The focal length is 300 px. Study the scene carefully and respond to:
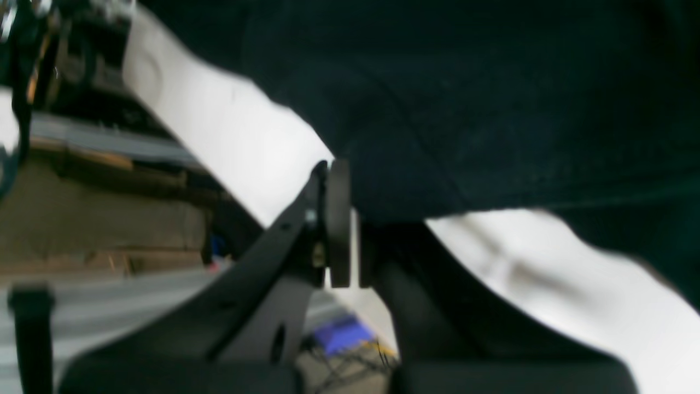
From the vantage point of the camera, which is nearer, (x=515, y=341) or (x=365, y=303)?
(x=515, y=341)

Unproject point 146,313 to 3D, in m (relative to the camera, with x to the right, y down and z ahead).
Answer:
(-0.146, 0.083, 0.213)

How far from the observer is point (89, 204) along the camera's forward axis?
823 millimetres

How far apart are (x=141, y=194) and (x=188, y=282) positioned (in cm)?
84.4

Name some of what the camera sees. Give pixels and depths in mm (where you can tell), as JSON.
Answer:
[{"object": "counter", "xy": [241, 136], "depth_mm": 328}, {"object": "T-shirt", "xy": [465, 110]}]

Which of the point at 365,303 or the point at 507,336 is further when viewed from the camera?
the point at 365,303

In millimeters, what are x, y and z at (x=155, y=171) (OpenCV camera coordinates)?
(-629, -83, 959)

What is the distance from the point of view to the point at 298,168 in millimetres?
271

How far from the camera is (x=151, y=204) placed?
3.049ft

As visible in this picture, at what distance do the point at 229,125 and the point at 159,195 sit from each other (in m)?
0.771

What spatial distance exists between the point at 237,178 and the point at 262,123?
66 millimetres

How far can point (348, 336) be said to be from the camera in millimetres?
385

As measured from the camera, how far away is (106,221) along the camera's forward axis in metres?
0.839

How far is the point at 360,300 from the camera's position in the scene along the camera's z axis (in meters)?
0.209

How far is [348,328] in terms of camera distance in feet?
1.243

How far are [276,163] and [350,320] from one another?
0.724ft

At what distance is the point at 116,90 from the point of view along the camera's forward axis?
108.9cm
